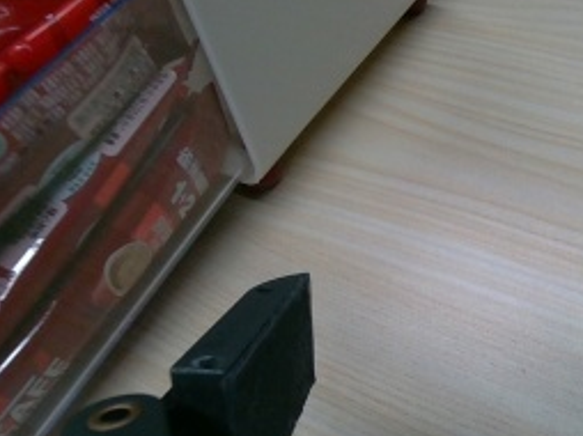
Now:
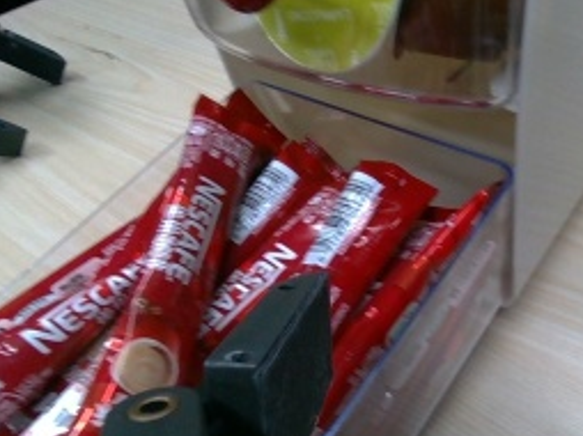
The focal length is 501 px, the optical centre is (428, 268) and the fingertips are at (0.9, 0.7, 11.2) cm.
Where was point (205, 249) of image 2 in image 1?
out of view
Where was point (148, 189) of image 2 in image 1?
out of view
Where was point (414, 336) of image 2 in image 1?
[17, 185]
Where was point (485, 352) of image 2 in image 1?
[232, 240]
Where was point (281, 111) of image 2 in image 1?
out of view
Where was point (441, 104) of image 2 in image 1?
out of view
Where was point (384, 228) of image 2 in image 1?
out of view
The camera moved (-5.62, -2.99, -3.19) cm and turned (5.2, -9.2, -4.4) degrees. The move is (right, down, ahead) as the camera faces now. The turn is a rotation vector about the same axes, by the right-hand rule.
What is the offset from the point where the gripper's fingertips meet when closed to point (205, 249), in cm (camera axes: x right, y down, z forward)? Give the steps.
Match in image 1: out of view, so can't triangulate
Depth by eye ~ 14.2 cm
Right of the camera = (x - centre x) * depth / focal length = (205 - 428) * 14.2 / 501 = -6.3 cm
Down from the camera = (y - centre y) * depth / focal length = (249 - 268) * 14.2 / 501 = -0.5 cm
From the fingertips = (right, down, depth) - fingertips = (-6.3, -0.5, 14.2) - (0.9, 0.7, 11.2) = (-7.2, -1.2, 3.0) cm
Between the fingers? no
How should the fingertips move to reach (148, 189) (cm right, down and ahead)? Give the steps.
Match in image 1: out of view, so can't triangulate
Depth by eye ~ 17.5 cm
Right of the camera = (x - centre x) * depth / focal length = (148 - 428) * 17.5 / 501 = -9.8 cm
Down from the camera = (y - centre y) * depth / focal length = (189 - 268) * 17.5 / 501 = -2.8 cm
From the fingertips = (right, down, depth) - fingertips = (-9.8, -2.8, 17.5) - (0.9, 0.7, 11.2) = (-10.7, -3.5, 6.3) cm
Between the fingers? no
